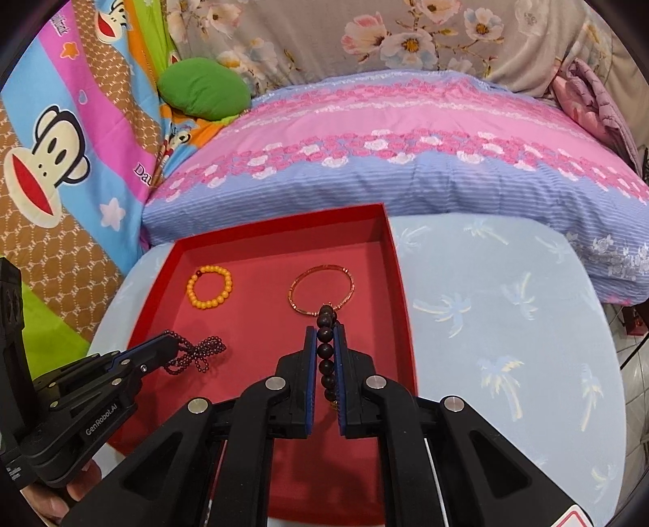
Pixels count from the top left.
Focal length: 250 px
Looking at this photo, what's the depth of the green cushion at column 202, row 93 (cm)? Approximately 56.6 cm
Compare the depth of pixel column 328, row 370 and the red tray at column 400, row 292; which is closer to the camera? Pixel column 328, row 370
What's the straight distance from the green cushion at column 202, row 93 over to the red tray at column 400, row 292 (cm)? Approximately 82.4 cm
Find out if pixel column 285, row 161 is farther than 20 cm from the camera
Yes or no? Yes
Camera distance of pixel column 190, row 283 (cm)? Approximately 26.9 cm
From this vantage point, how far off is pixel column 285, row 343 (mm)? Approximately 204 mm
